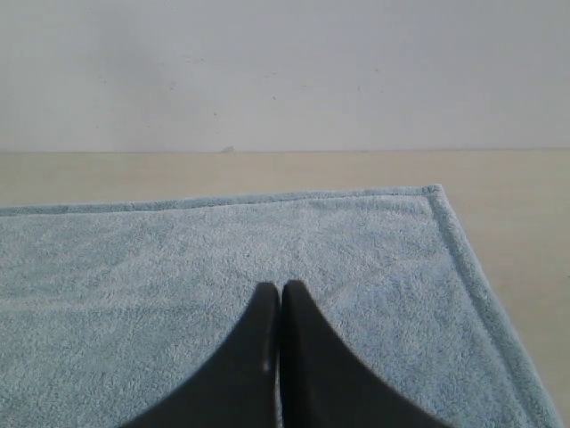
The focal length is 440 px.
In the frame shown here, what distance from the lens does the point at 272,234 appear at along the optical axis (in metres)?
0.488

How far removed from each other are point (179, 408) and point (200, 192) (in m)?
0.545

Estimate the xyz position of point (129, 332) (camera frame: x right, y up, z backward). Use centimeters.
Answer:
(-13.2, -11.7, -37.8)

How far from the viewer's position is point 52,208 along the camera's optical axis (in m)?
0.581

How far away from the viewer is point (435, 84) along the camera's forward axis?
0.604 metres

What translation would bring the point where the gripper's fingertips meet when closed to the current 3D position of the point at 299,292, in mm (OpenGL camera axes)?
(5, 7, 8)

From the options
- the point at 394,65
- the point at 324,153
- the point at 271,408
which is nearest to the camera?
the point at 271,408

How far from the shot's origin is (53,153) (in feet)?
2.500

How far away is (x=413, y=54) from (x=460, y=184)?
182 mm

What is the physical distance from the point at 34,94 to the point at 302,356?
2.519 ft

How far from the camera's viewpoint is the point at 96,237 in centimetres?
51.2

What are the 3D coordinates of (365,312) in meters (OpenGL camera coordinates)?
(0.070, -0.100, -0.378)

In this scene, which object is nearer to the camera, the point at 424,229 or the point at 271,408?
the point at 271,408

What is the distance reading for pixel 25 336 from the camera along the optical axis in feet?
1.254

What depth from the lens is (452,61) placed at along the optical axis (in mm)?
584

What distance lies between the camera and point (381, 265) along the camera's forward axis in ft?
1.402

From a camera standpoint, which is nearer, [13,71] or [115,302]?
[115,302]

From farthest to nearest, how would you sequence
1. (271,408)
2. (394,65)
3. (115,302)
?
(394,65), (115,302), (271,408)

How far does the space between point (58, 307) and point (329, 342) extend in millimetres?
399

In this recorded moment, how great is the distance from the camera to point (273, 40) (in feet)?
1.988

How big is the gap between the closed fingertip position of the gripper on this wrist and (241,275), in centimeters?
31.6

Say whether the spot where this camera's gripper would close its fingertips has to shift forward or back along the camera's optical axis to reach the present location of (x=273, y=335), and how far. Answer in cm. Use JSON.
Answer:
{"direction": "back", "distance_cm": 3.2}

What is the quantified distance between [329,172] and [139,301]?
0.315 m

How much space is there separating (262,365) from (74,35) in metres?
0.693

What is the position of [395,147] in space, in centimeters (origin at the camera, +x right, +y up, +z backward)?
(17.0, 7.2, -66.5)

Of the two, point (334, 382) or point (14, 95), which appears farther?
point (14, 95)

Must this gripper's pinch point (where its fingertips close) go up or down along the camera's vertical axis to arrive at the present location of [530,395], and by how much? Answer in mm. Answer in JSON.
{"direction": "down", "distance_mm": 104}
